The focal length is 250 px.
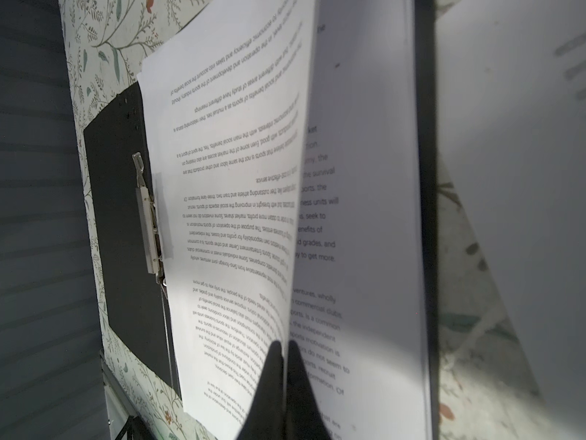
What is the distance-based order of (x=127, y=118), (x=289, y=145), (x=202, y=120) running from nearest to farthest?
(x=289, y=145)
(x=202, y=120)
(x=127, y=118)

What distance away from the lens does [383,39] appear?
9.1cm

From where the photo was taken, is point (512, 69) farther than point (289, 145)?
No

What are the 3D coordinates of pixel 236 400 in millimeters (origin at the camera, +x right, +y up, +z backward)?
(-43, -128, -189)

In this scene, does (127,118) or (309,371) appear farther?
(127,118)

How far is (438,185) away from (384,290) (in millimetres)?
44

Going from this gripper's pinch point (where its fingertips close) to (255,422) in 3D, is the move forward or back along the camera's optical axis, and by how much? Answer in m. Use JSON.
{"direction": "back", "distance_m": 0.035}

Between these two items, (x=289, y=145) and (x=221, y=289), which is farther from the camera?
(x=221, y=289)

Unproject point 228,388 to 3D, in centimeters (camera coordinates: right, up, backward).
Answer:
(-5.1, -12.4, -19.5)

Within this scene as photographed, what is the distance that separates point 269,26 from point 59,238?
21.72 inches

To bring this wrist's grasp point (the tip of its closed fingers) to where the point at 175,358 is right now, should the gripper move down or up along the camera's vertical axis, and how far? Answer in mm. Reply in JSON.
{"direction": "down", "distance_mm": 87}

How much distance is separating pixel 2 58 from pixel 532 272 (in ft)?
2.217

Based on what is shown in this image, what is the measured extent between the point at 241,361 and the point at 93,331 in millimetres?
516

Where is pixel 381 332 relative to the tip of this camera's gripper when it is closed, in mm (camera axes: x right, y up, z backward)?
(42, 3, -13)

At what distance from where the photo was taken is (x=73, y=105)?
0.408m

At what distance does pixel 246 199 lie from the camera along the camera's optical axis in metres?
0.152

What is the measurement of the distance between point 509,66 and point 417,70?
0.025 m

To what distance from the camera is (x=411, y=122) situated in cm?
9.0

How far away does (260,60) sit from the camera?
0.130 meters

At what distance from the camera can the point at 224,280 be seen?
0.178 meters

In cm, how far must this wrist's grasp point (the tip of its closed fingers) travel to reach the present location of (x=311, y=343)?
4.4

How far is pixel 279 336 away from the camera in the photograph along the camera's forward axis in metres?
0.151

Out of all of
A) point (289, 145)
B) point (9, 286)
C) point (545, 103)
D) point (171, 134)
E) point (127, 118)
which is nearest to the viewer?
point (545, 103)

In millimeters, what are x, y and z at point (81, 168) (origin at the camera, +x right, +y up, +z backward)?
(-373, 86, -422)

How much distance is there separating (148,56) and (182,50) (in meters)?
0.075

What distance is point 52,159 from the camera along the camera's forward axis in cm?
43.4

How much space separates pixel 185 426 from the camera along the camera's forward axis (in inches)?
10.45
